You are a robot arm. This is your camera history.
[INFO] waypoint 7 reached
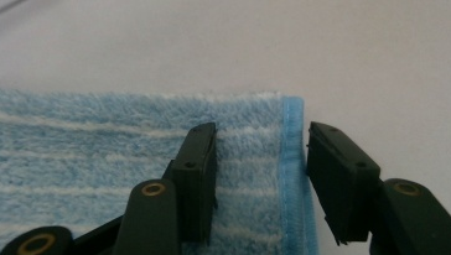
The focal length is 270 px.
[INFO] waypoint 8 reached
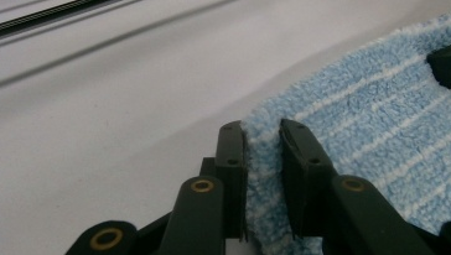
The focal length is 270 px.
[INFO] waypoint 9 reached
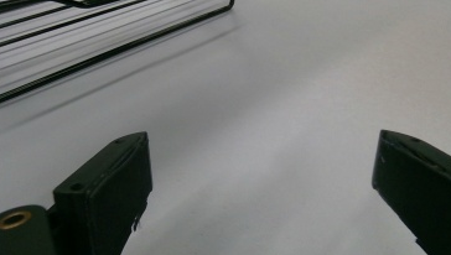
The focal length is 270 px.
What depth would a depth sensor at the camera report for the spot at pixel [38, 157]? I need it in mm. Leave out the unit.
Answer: 146
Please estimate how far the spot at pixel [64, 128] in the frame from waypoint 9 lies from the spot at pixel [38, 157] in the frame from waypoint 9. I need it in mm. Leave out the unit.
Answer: 21
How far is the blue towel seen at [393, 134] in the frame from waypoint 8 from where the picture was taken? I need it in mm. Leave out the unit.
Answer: 101
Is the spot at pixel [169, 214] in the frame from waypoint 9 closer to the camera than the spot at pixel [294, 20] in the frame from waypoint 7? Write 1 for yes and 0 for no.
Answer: 1
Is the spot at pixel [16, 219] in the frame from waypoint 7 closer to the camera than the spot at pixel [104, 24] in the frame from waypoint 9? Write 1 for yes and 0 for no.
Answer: 1
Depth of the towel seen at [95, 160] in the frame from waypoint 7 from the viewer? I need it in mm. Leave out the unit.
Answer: 103
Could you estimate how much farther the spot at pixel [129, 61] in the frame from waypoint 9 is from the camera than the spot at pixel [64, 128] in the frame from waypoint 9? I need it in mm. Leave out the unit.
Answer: 38
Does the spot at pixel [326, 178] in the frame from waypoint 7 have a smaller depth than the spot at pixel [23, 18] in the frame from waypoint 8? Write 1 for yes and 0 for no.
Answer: 1
